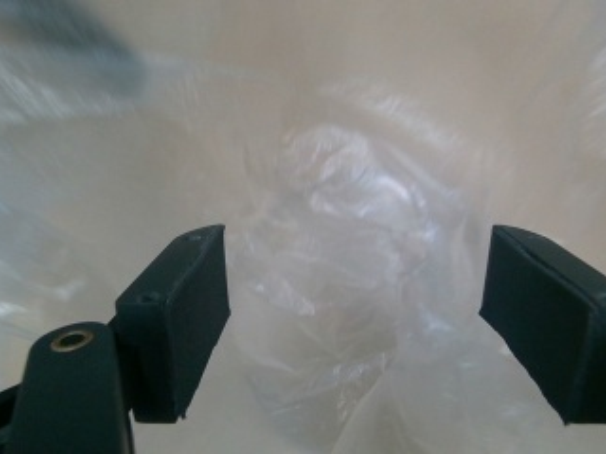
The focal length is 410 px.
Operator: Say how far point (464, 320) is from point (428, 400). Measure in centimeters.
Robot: 4.1 cm
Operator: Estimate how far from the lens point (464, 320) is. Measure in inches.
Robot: 7.6 in
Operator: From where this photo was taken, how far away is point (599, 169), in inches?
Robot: 7.9 in
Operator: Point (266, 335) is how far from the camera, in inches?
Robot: 8.1 in
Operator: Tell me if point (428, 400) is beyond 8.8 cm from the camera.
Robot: yes
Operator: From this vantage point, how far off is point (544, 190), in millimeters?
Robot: 201 mm
